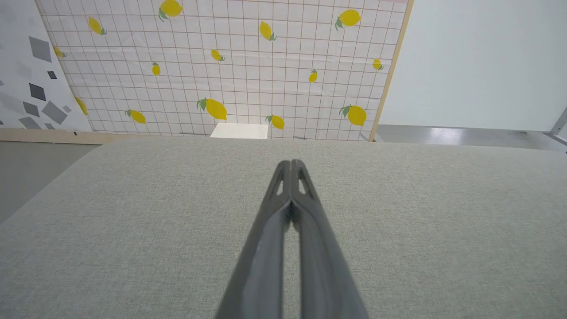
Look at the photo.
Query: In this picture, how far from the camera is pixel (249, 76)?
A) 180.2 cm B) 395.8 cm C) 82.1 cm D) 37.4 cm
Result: C
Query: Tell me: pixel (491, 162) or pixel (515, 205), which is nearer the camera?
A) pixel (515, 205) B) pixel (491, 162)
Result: A
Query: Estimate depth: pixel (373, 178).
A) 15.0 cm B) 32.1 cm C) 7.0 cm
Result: B
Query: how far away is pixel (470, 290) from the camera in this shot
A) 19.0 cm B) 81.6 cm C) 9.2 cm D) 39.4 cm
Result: A
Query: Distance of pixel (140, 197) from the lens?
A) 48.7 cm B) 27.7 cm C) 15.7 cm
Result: B
